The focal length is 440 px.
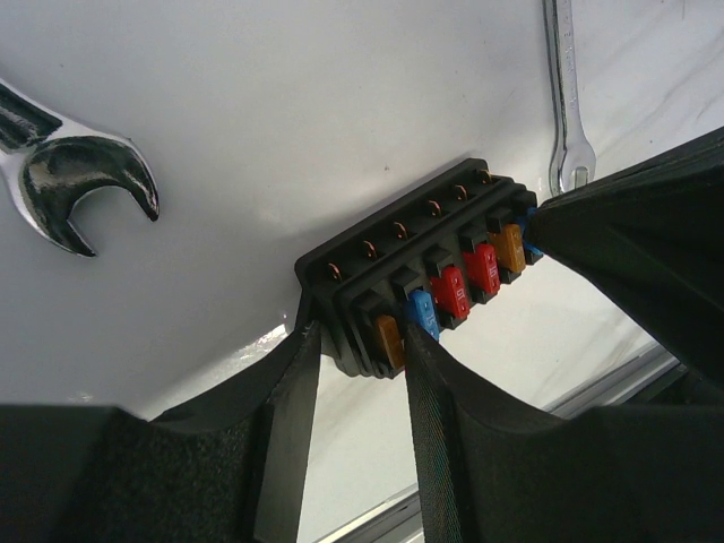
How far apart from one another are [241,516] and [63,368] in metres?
0.08

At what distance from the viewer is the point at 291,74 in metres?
0.14

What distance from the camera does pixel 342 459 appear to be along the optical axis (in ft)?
0.63

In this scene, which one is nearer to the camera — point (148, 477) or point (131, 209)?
point (148, 477)

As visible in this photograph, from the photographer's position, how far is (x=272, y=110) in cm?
13.8

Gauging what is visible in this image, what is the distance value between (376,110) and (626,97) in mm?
179

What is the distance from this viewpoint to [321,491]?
18.9 cm

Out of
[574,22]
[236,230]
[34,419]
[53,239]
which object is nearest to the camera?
[34,419]

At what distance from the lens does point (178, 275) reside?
133mm

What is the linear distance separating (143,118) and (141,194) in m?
0.02

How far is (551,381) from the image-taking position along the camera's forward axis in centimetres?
28.2

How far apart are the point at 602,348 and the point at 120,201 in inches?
12.36

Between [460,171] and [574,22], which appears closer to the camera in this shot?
[460,171]

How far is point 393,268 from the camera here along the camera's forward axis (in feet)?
0.49

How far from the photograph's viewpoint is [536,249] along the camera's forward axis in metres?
0.18

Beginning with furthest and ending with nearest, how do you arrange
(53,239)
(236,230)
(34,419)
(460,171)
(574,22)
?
(574,22) > (460,171) > (236,230) > (53,239) > (34,419)

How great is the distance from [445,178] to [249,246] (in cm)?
8.3

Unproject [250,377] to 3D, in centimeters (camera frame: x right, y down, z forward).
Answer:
(-2.4, 2.2, 9.6)

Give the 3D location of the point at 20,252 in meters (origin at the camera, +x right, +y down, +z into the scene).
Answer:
(-0.085, -0.005, 0.109)

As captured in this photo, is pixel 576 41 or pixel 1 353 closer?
pixel 1 353

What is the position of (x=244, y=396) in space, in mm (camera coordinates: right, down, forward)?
(-22, 23, 84)

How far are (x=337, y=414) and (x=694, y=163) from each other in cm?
14.7

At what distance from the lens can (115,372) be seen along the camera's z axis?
0.425 feet
